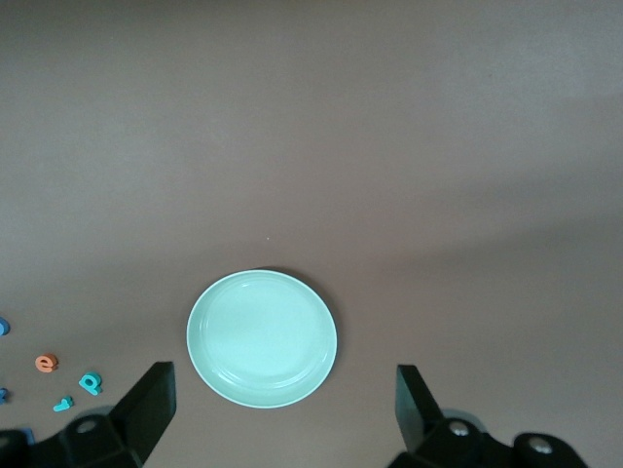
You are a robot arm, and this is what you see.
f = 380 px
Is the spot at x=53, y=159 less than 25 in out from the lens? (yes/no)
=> Yes
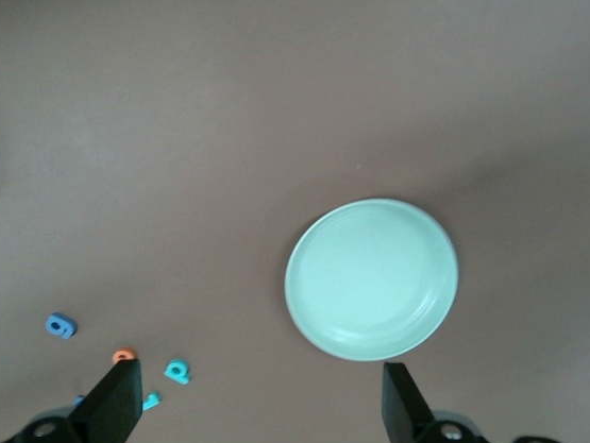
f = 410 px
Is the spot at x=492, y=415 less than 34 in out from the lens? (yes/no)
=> Yes
